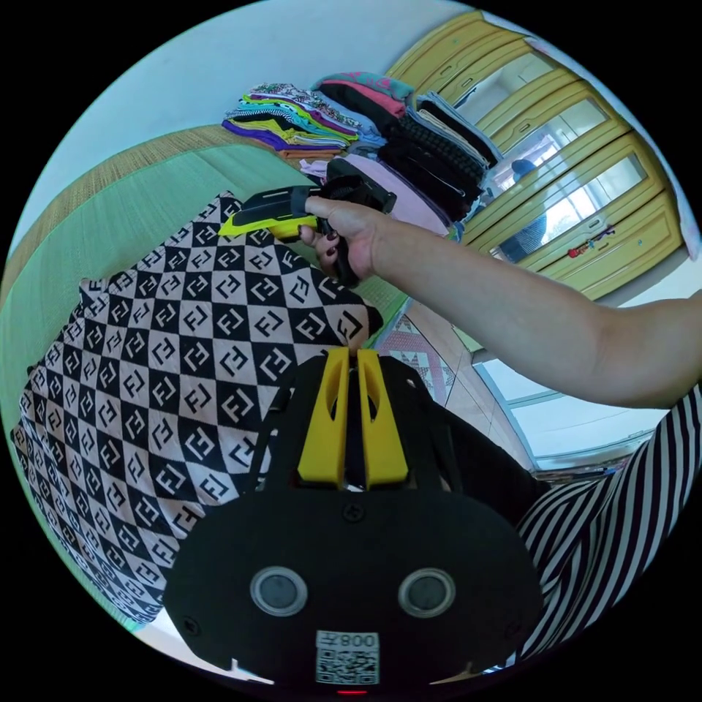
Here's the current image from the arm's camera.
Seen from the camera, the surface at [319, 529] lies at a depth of 4.2 cm.
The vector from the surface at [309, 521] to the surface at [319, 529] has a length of 0.4 cm.
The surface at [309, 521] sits 4.4 cm from the camera.
